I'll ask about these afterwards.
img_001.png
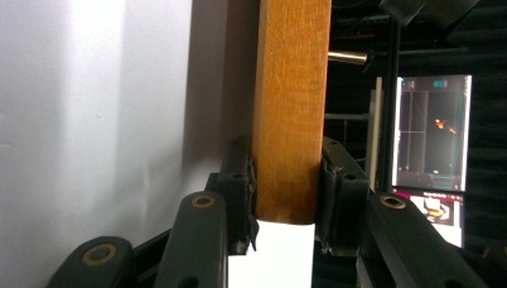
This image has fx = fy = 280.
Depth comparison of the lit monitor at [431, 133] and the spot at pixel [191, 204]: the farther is the lit monitor at [431, 133].
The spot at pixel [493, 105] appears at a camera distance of 67 in.
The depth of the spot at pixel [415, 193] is 69 in.
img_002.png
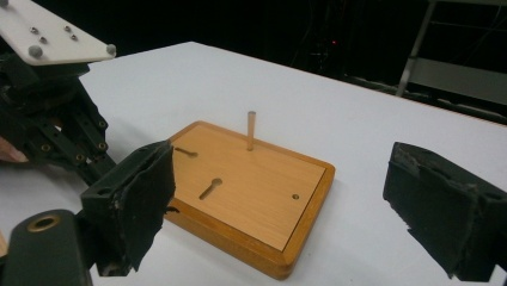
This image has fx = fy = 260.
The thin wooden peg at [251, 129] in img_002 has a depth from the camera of 11 in.
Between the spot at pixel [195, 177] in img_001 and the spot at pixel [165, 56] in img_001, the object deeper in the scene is the spot at pixel [195, 177] in img_001.
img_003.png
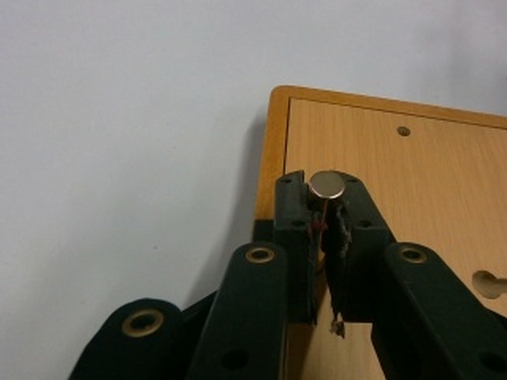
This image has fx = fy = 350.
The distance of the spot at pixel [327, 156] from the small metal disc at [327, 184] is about 2 in.
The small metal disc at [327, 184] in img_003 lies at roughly 3 in from the camera.
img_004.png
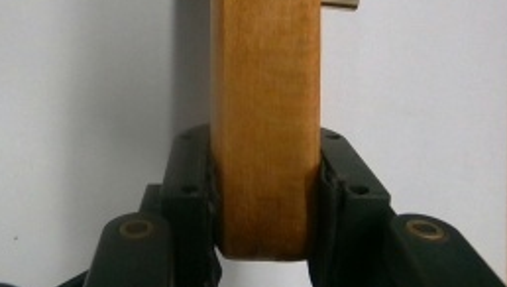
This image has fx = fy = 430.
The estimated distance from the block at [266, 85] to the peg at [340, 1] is 5 in.
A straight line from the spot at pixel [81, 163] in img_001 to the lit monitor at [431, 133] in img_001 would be 81 in long.
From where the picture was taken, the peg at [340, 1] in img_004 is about 8 in away.
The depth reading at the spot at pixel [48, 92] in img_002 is 8 in.
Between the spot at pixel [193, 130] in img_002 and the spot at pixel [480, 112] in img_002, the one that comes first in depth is the spot at pixel [193, 130] in img_002.
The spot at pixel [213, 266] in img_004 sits 3 in from the camera.
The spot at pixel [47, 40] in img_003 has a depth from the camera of 8 in.
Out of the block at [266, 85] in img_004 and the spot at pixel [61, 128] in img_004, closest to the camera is the block at [266, 85] in img_004.
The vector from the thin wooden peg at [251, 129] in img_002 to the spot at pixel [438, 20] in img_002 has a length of 67 in.
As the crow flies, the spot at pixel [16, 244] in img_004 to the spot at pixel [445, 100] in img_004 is 11 in.
